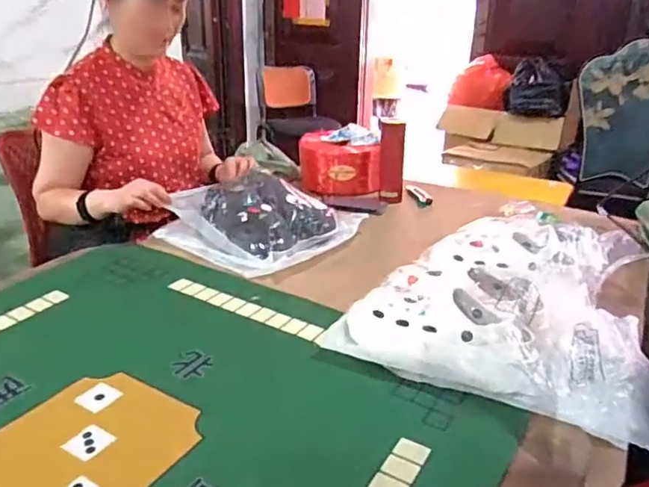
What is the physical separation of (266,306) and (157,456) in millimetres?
343

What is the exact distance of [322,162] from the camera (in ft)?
5.044

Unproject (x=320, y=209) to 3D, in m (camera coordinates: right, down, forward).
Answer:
(-0.008, -0.074, 1.202)

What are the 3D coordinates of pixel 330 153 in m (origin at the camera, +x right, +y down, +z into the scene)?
(0.017, -0.248, 1.530)

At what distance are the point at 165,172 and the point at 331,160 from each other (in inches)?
17.52

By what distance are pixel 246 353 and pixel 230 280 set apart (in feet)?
0.787

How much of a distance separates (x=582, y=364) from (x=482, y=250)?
29.6cm

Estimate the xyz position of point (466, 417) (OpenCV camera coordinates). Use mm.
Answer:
(183, 224, 708)

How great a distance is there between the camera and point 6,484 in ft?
1.998

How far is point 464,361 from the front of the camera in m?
0.743

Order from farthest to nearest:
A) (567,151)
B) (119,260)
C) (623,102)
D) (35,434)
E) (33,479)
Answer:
(567,151) > (623,102) > (119,260) > (35,434) > (33,479)

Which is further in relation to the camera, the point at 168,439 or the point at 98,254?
the point at 98,254

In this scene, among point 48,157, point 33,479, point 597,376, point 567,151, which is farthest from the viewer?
point 567,151

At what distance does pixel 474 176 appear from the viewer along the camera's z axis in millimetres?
2121

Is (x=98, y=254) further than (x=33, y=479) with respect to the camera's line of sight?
Yes

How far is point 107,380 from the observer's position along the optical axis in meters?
0.764

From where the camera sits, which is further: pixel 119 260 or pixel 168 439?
pixel 119 260

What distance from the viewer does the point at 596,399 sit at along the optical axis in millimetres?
738

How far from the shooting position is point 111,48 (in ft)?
4.184

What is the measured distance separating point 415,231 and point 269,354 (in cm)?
71.4

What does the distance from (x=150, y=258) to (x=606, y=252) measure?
0.865m

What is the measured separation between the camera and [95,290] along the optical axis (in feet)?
3.229

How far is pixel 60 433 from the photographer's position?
679 mm
